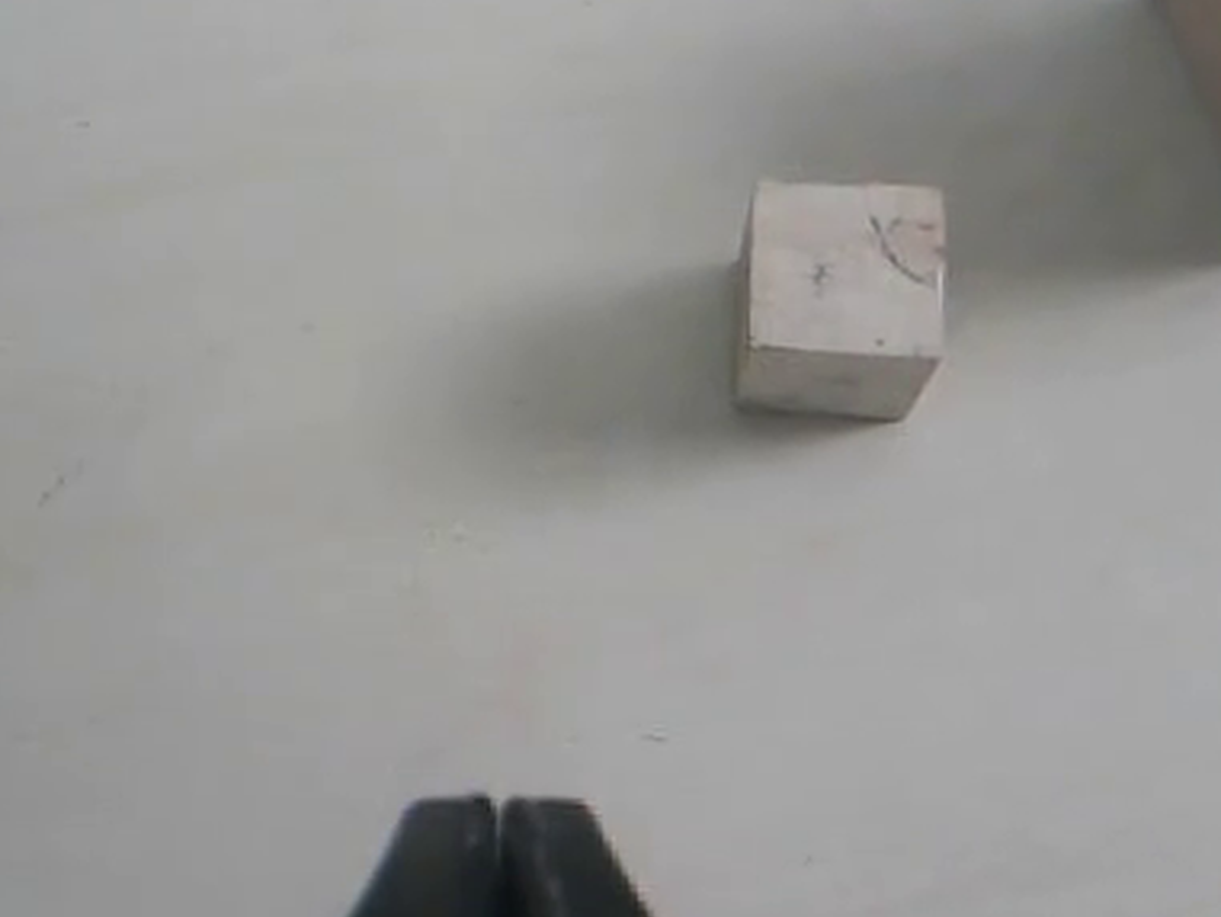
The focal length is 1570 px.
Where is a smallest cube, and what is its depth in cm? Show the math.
Pixel: (838, 328)
Edges: (837, 414), (846, 186)
Apparent size = sqrt((846 - 837)**2 + (414 - 186)**2) = 228 px
Physical size ~ 5.0 cm
Depth = focal length * physical size / apparent size = 1570 * 5.0 / 228 = 34.4 cm
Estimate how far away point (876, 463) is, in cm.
36.0
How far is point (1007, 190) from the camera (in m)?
0.379
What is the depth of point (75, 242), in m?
0.390
